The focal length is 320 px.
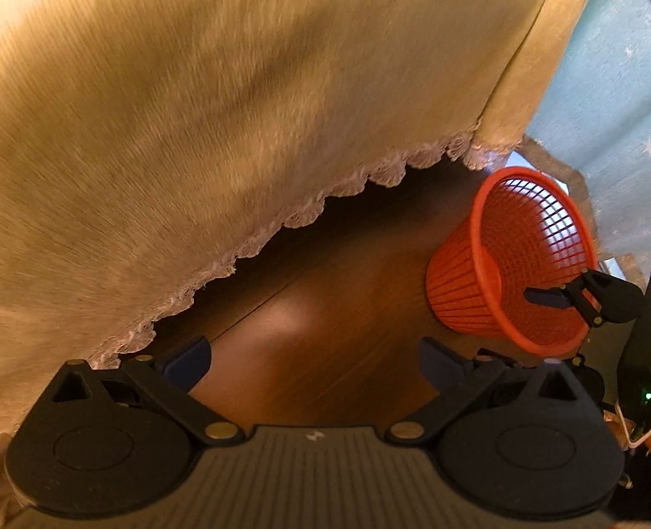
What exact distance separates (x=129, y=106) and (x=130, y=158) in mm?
26

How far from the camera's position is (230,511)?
0.126 ft

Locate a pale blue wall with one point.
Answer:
(611, 99)

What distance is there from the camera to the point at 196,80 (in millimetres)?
97

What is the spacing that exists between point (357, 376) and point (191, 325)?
0.739 feet

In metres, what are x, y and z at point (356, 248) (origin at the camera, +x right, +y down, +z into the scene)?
(0.042, -0.022, 0.435)

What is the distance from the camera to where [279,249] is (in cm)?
41.9

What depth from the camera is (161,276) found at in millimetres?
214

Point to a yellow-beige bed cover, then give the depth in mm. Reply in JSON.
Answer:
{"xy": [195, 141], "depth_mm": 124}

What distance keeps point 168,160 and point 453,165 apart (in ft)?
1.541

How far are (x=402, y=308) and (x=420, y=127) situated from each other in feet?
0.807

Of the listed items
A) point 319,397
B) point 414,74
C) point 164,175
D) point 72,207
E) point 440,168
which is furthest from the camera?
point 440,168

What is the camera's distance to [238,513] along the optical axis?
0.126 feet

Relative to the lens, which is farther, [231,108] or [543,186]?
[543,186]

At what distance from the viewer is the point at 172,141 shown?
0.115 meters

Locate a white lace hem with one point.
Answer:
(280, 222)

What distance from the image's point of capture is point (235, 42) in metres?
0.092

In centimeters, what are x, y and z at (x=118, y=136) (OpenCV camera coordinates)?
(-7.6, -4.8, 9.4)

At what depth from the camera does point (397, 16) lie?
0.394 ft

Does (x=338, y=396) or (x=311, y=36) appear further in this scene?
(x=338, y=396)
